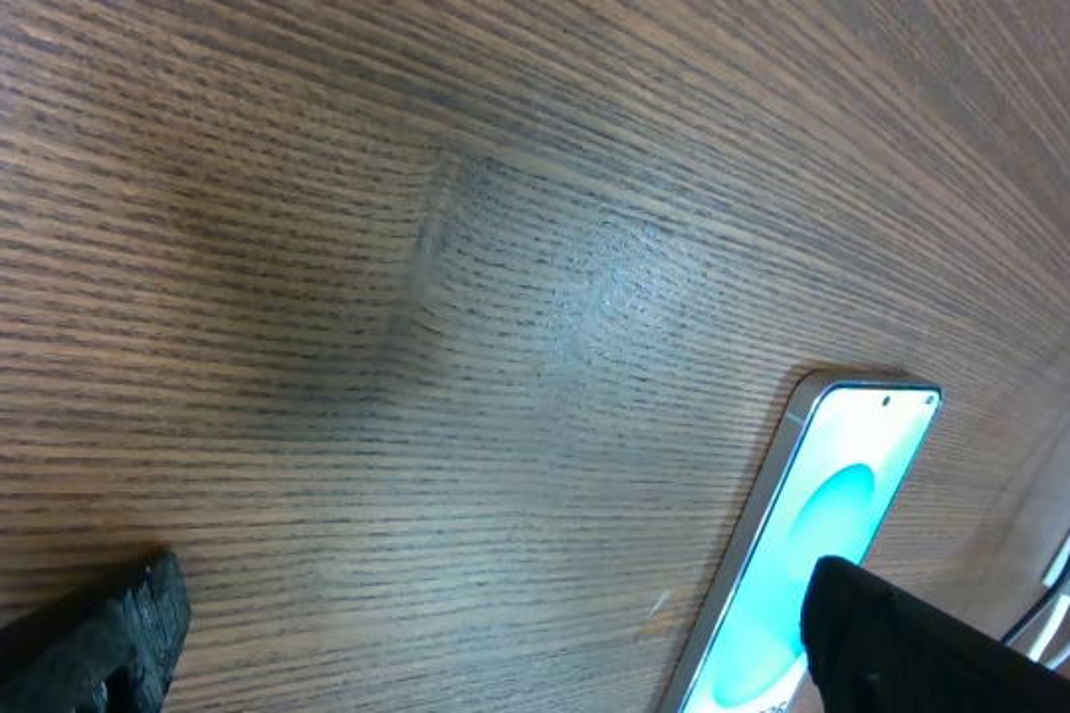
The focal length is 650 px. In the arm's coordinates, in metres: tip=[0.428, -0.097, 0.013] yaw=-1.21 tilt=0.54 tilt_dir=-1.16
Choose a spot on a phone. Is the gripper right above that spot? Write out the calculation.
Phone: pixel (856, 416)
Spot straight below the gripper: (420, 488)
Error right in the picture ≈ 0.128 m
Error up in the picture ≈ -0.018 m (as if seen from straight overhead; perspective puts the point's pixel above the landing spot)
Picture right, in the arm's axes = (cos(yaw), sin(yaw)) = (cos(-1.21), sin(-1.21)) = (0.353, -0.936)
Picture up, in the arm's axes = (-sin(yaw), cos(yaw)) = (0.936, 0.353)
Move = error right × picture right + error up × picture up = 0.128 × (0.353, -0.936) + (-0.018) × (0.936, 0.353) = (0.028, -0.126) m
Target = tip + move = (0.428, -0.097) + (0.028, -0.126) = (0.456, -0.223) m
Length of the move = √(0.028² + (-0.126)²) = 0.129 m
Lined up (within 0.02 m)? 0.129 ≥ 0.02, so no
